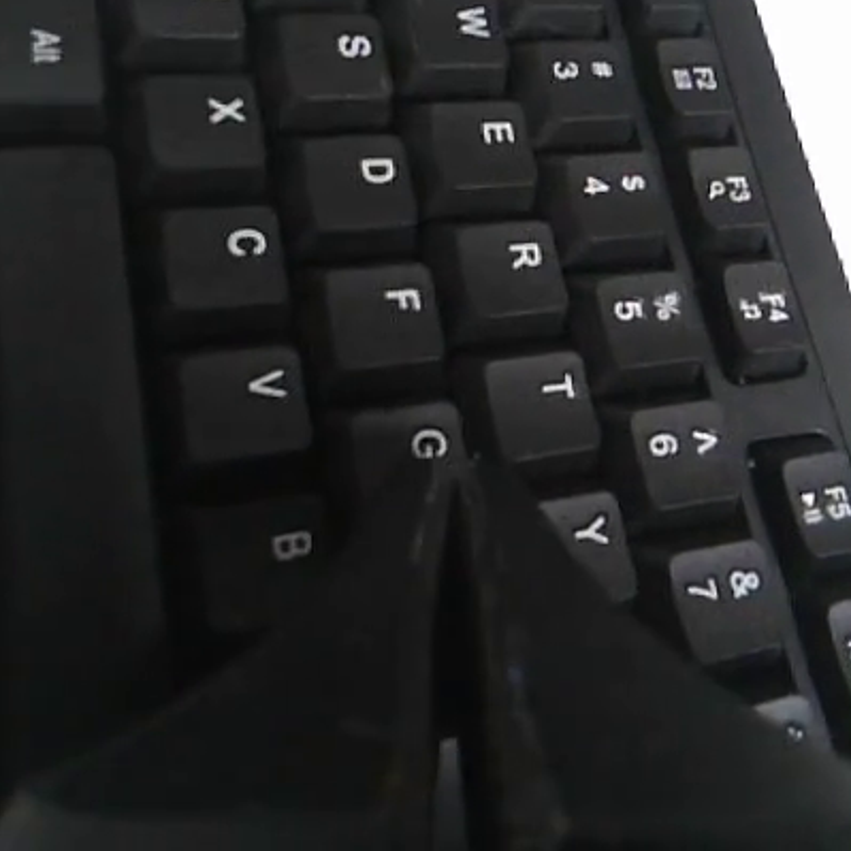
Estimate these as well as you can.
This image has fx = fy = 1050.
TCP line-up move for the keyboard at (237, 169) - left: 2.7 cm, then up: 4.2 cm
tool tip to the keyboard at (237, 169) along axis - 3.0 cm
